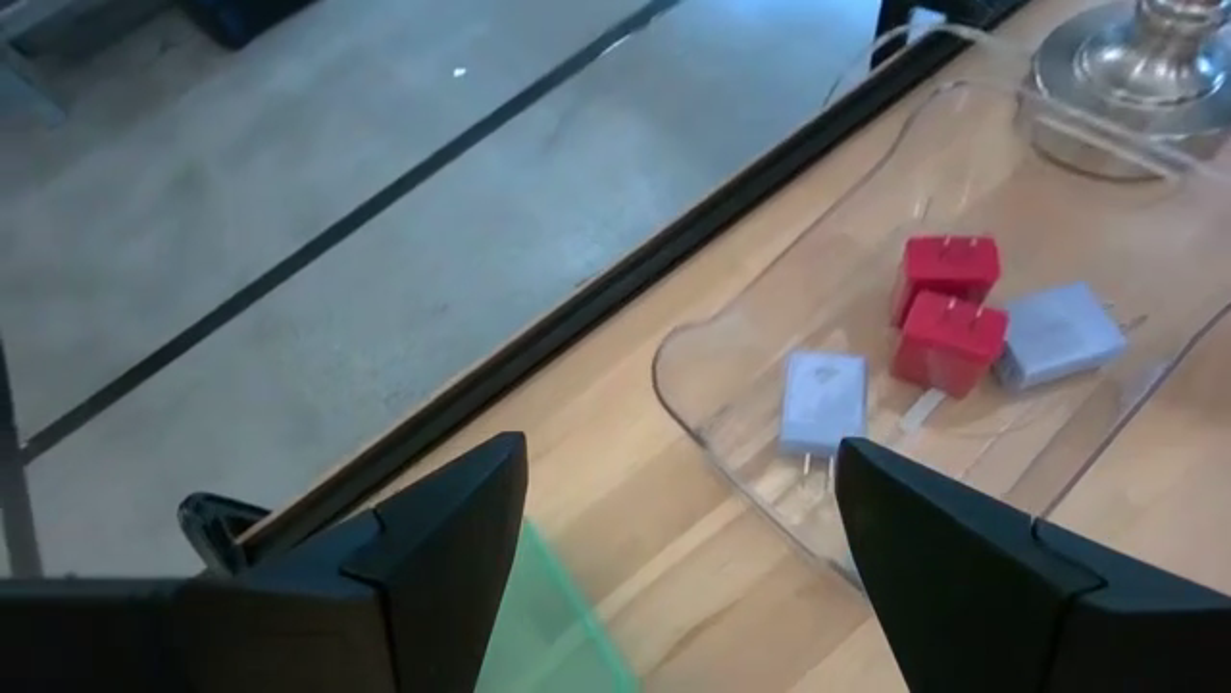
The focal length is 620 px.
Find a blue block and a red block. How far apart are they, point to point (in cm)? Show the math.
Blue block: at (1066, 337), depth: about 33.8 cm
Red block: at (951, 345), depth: about 31.9 cm
Gap across the image: about 7.4 cm
Depth gap = 33.8 - 31.9 = 1.9 cm
Total distance = sqrt(gap across the image^2 + depth gap^2) = sqrt(7.4^2 + 1.9^2) = 7.6 cm
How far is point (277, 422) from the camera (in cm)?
149.3
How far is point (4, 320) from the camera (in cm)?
186.4
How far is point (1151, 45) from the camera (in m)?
0.375
